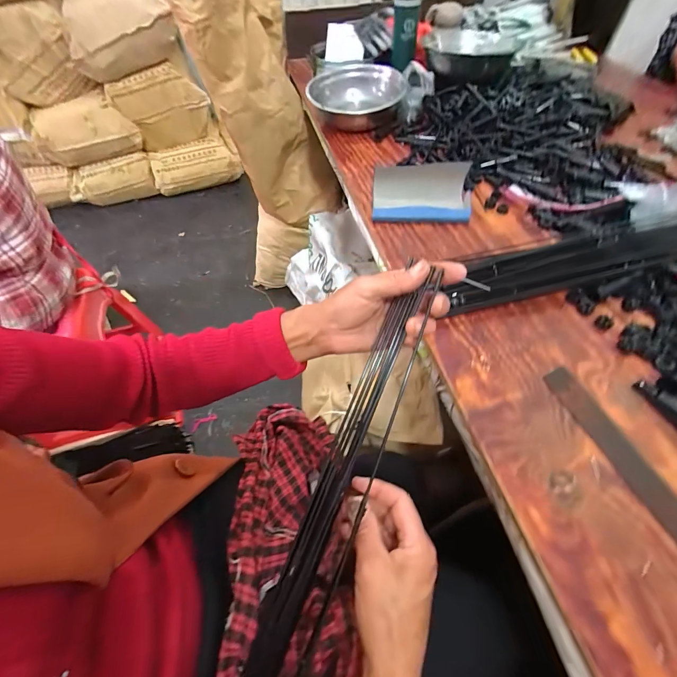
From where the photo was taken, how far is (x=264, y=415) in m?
0.557

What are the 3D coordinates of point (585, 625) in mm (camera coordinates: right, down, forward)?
(194, 226, 260)

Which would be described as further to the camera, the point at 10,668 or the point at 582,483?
the point at 582,483

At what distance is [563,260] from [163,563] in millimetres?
587

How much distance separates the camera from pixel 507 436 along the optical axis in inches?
13.71

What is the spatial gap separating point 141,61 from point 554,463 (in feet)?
7.736

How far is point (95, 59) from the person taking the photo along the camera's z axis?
5.491 feet

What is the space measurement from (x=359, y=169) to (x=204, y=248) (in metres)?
1.443

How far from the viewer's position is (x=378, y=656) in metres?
0.229

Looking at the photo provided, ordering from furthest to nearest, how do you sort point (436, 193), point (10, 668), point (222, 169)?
point (222, 169), point (436, 193), point (10, 668)

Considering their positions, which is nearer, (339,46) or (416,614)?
(416,614)

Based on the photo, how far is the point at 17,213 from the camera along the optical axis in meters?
0.648

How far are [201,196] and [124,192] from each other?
1.505ft

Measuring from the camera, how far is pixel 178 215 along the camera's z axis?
2.066 meters

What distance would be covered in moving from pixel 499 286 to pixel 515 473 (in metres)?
0.224

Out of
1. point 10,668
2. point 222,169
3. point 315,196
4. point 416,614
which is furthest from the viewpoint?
point 222,169

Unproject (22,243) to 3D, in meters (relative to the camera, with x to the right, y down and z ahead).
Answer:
(-0.639, -0.191, 0.669)

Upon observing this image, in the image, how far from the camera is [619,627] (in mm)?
260

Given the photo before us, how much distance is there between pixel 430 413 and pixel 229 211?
1842 mm

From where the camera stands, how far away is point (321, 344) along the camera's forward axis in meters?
0.343

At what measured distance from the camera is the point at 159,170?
2040 millimetres

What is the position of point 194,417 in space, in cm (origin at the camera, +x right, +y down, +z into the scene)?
(-50.6, 27.7, 116.4)

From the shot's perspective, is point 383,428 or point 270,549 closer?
point 270,549
